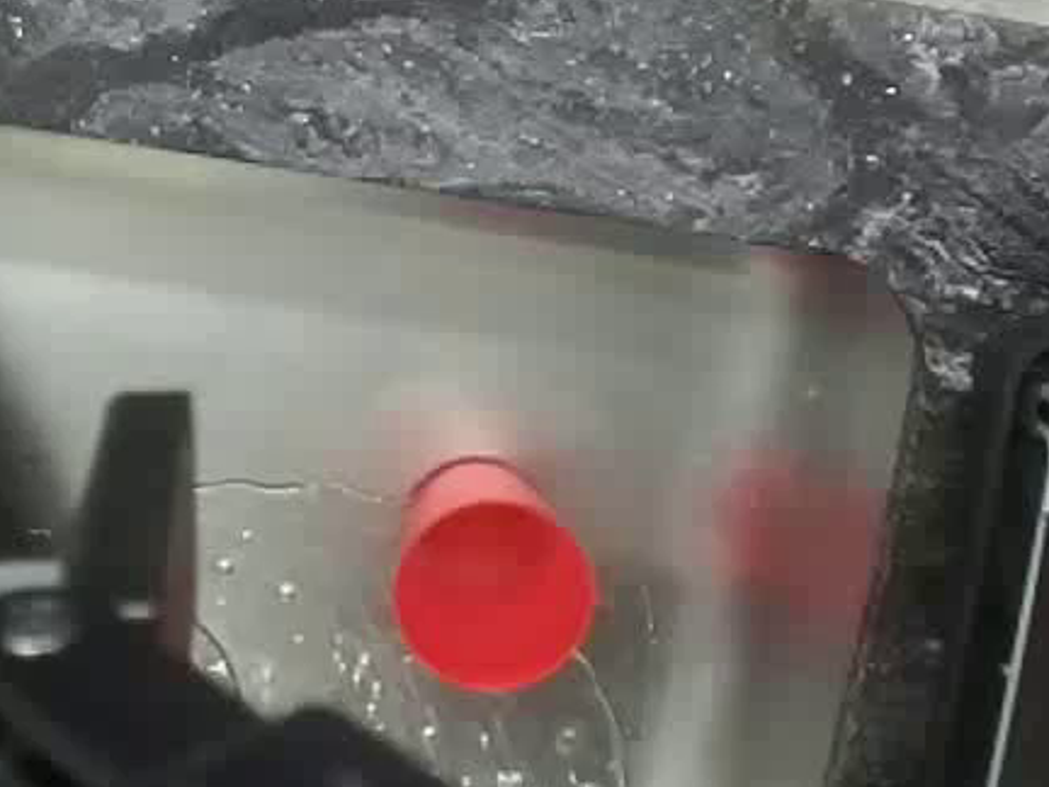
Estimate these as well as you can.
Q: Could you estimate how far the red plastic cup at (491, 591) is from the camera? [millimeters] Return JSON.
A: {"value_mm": 686}
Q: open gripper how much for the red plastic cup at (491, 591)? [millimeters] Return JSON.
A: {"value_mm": 85}
